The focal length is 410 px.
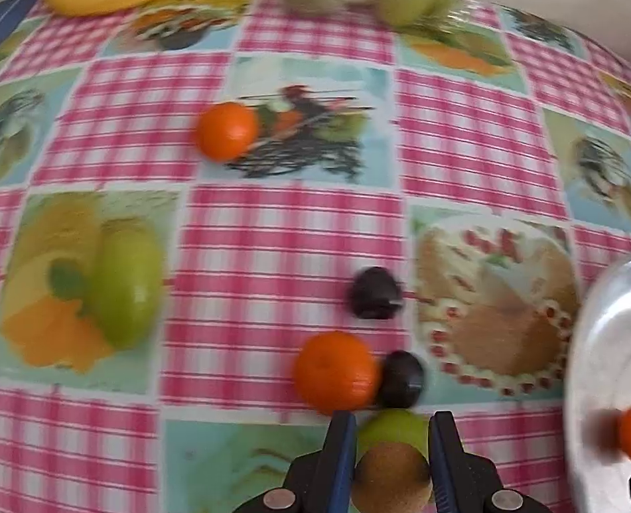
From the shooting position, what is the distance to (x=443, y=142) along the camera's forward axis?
0.260m

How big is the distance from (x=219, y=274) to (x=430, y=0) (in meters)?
0.272

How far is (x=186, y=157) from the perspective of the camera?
0.237 m

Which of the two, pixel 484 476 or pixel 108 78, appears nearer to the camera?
pixel 484 476

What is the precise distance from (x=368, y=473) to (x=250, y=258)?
132 millimetres

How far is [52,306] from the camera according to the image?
191 mm

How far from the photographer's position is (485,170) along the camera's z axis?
254mm

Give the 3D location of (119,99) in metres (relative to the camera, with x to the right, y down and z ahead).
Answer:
(-0.146, -0.116, 0.257)

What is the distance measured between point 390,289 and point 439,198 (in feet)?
0.266

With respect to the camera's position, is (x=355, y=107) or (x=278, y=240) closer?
(x=278, y=240)

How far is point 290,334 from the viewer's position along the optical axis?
0.195 metres

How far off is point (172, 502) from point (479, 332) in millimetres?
179

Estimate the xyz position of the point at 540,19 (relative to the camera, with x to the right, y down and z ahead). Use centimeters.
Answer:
(25.0, -30.1, 37.8)

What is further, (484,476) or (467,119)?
(467,119)

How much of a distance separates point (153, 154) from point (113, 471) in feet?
0.588

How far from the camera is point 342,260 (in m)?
0.214

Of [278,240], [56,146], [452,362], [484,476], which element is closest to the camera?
[484,476]

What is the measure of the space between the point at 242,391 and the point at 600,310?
0.209 m

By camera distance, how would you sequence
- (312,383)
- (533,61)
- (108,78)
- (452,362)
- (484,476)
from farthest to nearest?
1. (533,61)
2. (108,78)
3. (452,362)
4. (312,383)
5. (484,476)

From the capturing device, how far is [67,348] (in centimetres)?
18.2

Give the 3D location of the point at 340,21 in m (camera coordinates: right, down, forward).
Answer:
(0.012, -0.205, 0.313)

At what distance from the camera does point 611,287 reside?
0.190 m

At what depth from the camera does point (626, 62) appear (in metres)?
0.379
